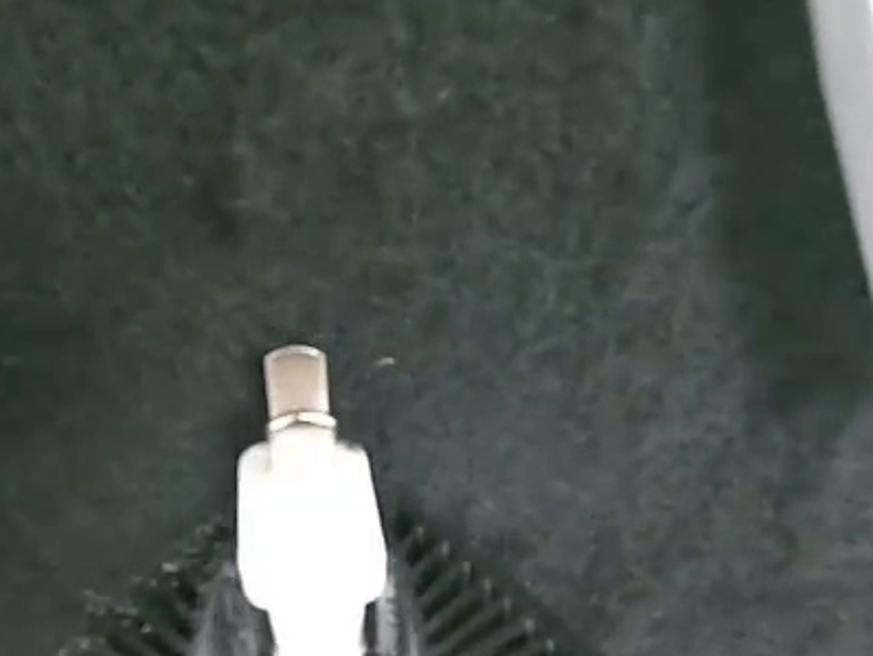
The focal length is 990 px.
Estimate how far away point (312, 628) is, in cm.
11.0
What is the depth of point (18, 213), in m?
0.102
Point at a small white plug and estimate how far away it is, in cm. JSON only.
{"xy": [314, 558], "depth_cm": 10.6}
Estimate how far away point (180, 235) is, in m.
0.102
